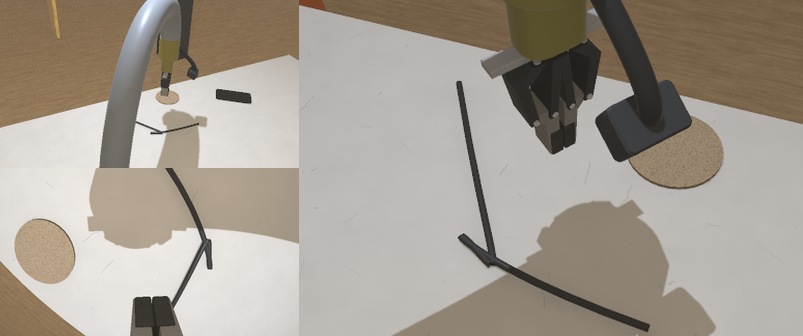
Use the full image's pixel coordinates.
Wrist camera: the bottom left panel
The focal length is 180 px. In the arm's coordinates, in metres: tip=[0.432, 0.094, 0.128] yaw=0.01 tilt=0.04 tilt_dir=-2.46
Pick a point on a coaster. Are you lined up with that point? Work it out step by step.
Coaster: pixel (44, 251)
Going straight down, the gripper lands at: (145, 246)
Gap right in the image ~ -0.133 m
Gap up in the image ~ 0.000 m
Image right, in the arm's axes = (cos(yaw), sin(yaw)) = (cos(0.01), sin(0.01)) = (1.000, 0.010)
Image up, in the arm's axes = (-sin(yaw), cos(yaw)) = (-0.010, 1.000)
Move = gap right * image right + gap up * image up = -0.133 * (1.000, 0.010) + 0.000 * (-0.010, 1.000) = (-0.133, -0.001) m
Target = tip + move = (0.432, 0.094) + (-0.133, -0.001) = (0.299, 0.093) m
Distance to move = sqrt((-0.133)**2 + (-0.001)**2) = 0.133 m
Lined up (within 0.02 m)? 0.133 >= 0.02, so no
